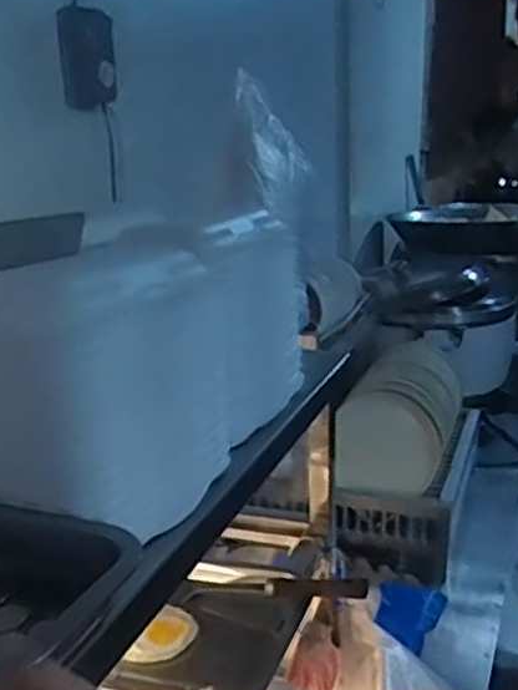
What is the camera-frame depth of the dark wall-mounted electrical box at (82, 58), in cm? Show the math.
Opposite edges: (81, 6), (91, 111)
Actual span parallel to the image plane ≈ 15.2 cm
Span in pixels = √((91 - 81)² + (111 - 6)²) = 105 px
Focal length ≈ 800 px
Distance = focal length × actual span / span in pixels = 800 × 15.2 / 105 = 115.8 cm
